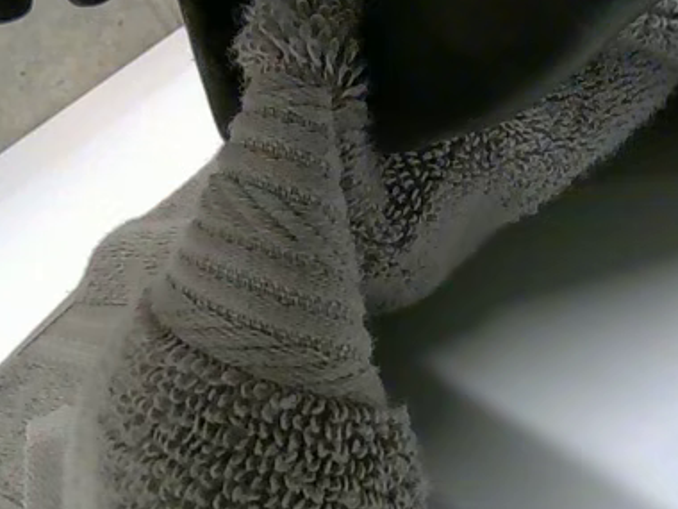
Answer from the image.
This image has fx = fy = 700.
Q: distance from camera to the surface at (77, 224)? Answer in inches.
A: About 17 in.
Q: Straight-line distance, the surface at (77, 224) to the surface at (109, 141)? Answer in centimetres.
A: The distance is about 13 cm.
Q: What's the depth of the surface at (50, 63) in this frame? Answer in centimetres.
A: I'd say 66 cm.
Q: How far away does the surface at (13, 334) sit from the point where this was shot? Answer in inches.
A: The depth is 14 in.
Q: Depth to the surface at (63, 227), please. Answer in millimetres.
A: Roughly 433 mm from the viewpoint.
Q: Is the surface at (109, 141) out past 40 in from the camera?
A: nope
